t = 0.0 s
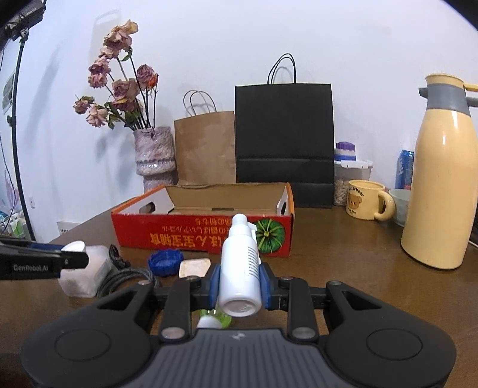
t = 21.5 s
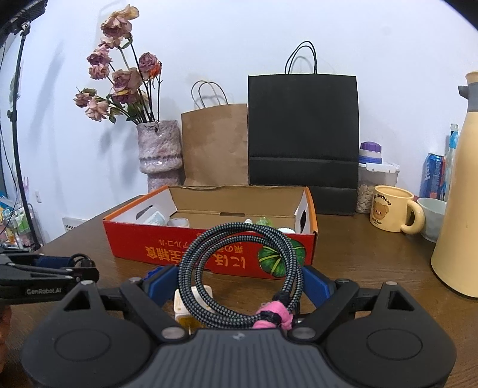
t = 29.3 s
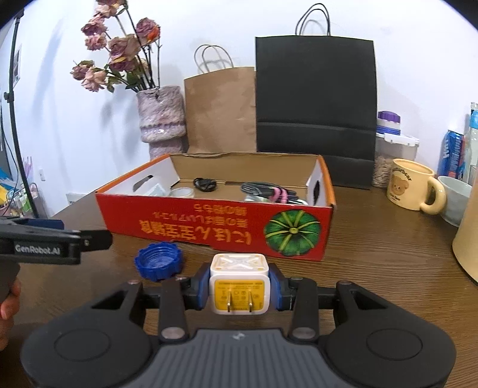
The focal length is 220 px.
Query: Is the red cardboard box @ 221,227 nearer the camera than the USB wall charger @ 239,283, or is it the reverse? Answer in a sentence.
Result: The USB wall charger is closest.
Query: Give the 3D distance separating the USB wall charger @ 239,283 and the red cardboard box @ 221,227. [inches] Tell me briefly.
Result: Looks like 5.4 inches.
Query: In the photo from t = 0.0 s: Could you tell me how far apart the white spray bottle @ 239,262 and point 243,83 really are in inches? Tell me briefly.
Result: Looks like 25.4 inches.
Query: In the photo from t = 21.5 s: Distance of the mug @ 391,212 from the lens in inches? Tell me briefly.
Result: 14.7 inches or so.
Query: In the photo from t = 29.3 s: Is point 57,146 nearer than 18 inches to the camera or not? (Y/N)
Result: N
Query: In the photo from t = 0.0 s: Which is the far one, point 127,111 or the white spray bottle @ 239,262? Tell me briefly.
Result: point 127,111
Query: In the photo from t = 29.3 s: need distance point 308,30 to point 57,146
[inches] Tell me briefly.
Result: ~52.0 inches
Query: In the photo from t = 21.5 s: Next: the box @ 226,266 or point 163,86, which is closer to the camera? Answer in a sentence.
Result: That would be the box @ 226,266.
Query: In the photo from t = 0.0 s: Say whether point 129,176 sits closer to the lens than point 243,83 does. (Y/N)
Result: N
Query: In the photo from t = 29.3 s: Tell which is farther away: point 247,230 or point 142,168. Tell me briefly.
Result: Probably point 142,168.
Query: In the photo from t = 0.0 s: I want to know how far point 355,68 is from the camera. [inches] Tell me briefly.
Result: About 19.8 inches from the camera.
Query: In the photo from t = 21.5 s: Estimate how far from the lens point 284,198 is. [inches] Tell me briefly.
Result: 18.5 inches or so.
